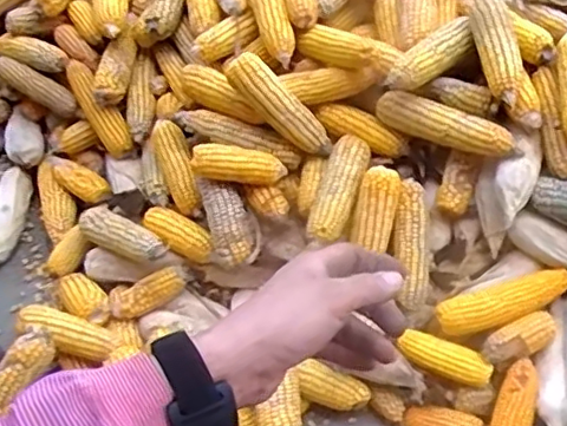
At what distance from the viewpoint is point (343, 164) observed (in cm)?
93.7

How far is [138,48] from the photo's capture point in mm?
1149

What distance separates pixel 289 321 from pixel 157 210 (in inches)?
26.66

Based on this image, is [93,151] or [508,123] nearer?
[508,123]

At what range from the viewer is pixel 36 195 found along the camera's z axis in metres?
1.20

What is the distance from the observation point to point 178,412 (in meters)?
0.36

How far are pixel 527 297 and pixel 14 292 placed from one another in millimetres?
775

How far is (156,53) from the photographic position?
3.795 feet

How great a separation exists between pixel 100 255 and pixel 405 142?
47.8 centimetres

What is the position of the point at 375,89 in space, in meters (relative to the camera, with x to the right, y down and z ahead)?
(0.132, -0.178, 0.973)

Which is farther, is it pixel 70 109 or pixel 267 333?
pixel 70 109

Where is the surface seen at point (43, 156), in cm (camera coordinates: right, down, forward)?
(-41.2, -9.9, 120.7)

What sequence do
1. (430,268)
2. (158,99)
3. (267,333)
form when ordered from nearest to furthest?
(267,333), (430,268), (158,99)

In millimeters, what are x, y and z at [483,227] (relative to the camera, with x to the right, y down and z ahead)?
(272, 19, 921)

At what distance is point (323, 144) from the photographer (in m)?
0.96

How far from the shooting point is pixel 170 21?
3.713 feet

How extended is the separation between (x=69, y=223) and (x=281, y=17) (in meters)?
0.48

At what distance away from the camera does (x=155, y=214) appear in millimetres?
1029

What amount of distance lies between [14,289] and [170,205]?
0.29 m

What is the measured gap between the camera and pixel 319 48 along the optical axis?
990mm

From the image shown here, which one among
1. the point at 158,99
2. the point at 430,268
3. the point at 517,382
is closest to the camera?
the point at 517,382

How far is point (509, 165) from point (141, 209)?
22.05 inches

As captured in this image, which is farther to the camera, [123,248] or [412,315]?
[123,248]
